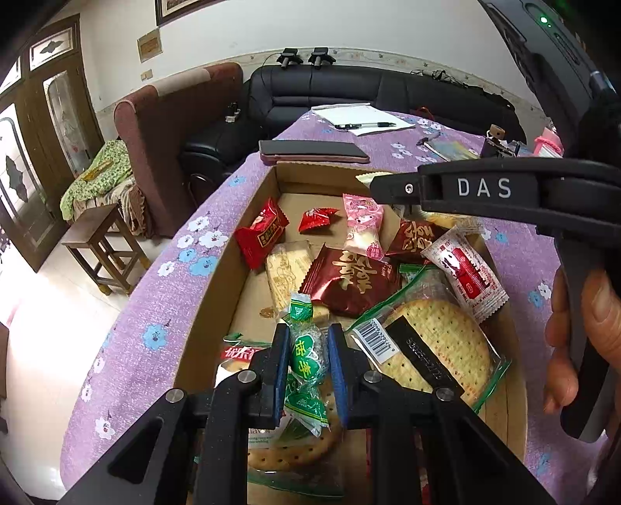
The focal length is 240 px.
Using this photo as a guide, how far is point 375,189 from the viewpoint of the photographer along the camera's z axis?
142 millimetres

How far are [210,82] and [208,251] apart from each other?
143.0cm

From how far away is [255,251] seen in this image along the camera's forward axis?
0.181 metres

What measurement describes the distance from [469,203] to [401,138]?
0.446m

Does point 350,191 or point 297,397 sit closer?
point 297,397

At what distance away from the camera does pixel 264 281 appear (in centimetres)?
18.9

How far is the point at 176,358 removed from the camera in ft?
0.466

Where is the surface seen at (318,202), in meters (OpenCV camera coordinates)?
(0.013, -0.072, 0.255)

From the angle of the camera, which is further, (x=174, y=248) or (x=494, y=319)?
(x=174, y=248)

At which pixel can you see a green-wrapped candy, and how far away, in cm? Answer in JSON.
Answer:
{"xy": [306, 355], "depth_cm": 10.6}

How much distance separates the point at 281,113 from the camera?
121.1cm

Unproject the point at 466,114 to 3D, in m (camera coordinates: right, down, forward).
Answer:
(0.956, -0.921, 0.965)

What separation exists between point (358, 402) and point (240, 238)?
0.467ft

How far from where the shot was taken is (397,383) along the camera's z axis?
0.073 m

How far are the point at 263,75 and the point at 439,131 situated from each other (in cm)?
125.2

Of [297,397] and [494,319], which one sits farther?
[494,319]

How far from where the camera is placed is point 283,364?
8.9 centimetres

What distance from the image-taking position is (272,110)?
4.012ft
